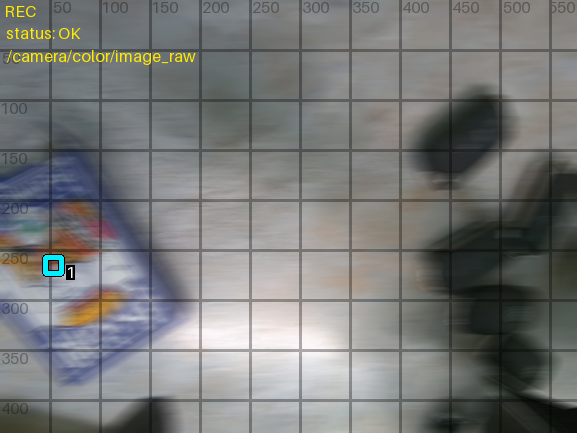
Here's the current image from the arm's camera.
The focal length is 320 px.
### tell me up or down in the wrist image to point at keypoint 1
up

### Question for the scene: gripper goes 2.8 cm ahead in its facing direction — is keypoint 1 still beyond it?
yes

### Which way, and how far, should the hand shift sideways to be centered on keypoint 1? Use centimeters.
11.6 cm left

